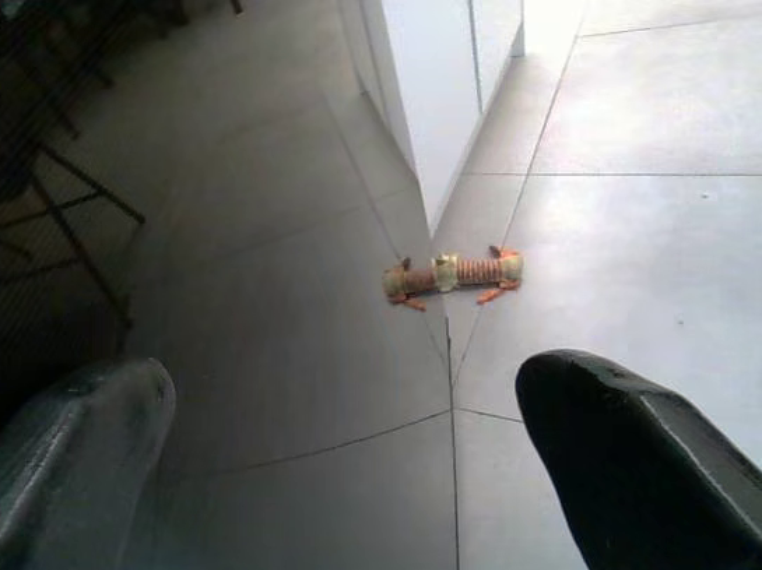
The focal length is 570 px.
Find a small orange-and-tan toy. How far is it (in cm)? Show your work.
Pixel: (449, 273)
Edge pixels: (385, 289), (522, 270)
Apparent size = √((522 - 385)² + (289 - 270)²) = 138 px
True size ≈ 25.6 cm
Depth = focal length · true size / apparent size = 570 · 25.6 / 138 = 105.7 cm
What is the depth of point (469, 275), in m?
1.064
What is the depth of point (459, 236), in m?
1.159
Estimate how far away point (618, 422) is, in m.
0.074
